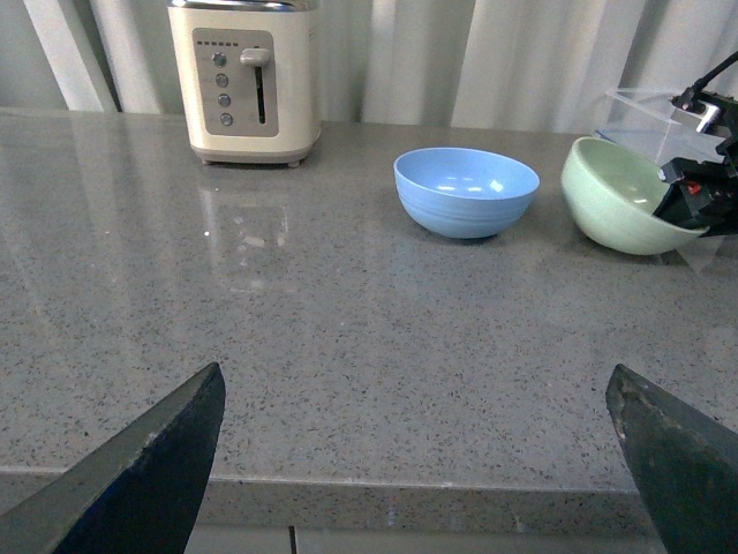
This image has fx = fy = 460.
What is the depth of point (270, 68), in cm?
49.7
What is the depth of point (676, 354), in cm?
31.1
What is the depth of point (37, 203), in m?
0.464
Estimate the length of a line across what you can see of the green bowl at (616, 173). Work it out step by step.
Physical span ≈ 13.2 cm
Opposite edges: (575, 141), (661, 252)
Span in the image = √((661 - 575)² + (252 - 141)²) = 140 px
